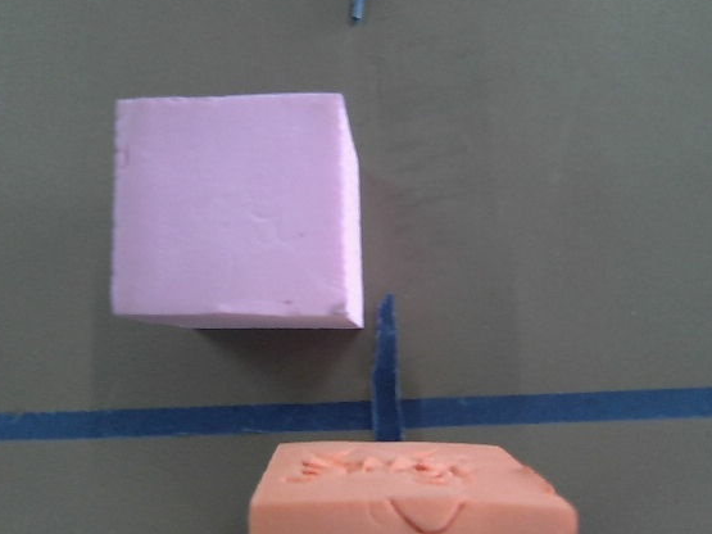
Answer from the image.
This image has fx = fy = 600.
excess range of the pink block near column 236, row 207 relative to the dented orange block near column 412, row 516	4.1 cm
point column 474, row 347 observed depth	20.3 cm
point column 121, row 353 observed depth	21.0 cm
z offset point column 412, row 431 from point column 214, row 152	4.1 cm
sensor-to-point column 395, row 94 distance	21.9 cm
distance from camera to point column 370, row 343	20.5 cm
